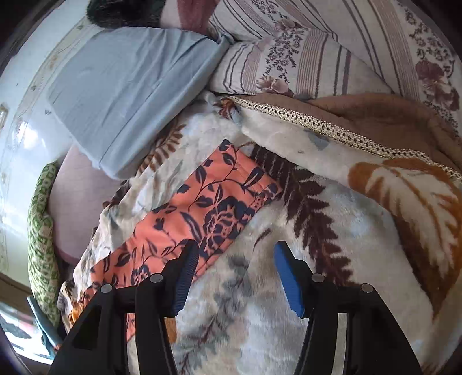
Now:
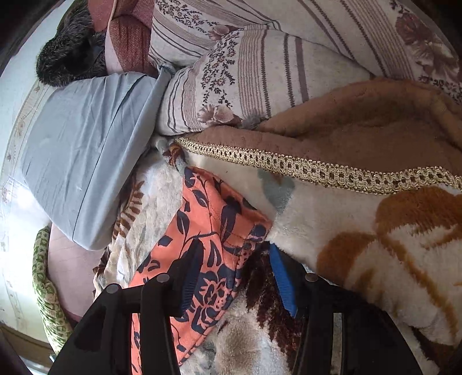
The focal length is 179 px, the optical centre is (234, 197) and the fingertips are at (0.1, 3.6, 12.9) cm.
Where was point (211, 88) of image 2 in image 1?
[275, 65]
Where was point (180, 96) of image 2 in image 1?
[242, 63]
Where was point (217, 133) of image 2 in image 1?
[274, 97]
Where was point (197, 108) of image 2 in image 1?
[257, 76]
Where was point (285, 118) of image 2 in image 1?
[329, 101]
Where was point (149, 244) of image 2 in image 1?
[186, 174]
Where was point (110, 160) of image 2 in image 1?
[164, 96]
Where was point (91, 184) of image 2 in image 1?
[138, 113]
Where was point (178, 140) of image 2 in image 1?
[229, 97]
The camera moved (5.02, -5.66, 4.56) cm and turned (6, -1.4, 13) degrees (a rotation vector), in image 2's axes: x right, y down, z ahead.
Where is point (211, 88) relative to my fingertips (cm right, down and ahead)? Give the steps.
Same point in image 1: (275, 65)
Lens distortion: too large to triangulate
Depth ≈ 18.5 cm
Right of the camera ≈ -2.7 cm
Down from the camera ≈ -13.2 cm
From the fingertips = (right, down, depth) − fingertips = (-2.7, -13.2, 18.5) − (0.1, 3.6, 12.9) = (-2.8, -16.8, 5.6) cm
Would the fingertips close on that exact spot? no
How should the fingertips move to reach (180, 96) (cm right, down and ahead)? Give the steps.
Same point in image 1: (242, 63)
Lens distortion: too large to triangulate
Depth ≈ 22.4 cm
Right of the camera ≈ -8.0 cm
Down from the camera ≈ -14.9 cm
From the fingertips = (right, down, depth) − fingertips = (-8.0, -14.9, 22.4) − (0.1, 3.6, 12.9) = (-8.1, -18.5, 9.5) cm
Would the fingertips close on that exact spot? no
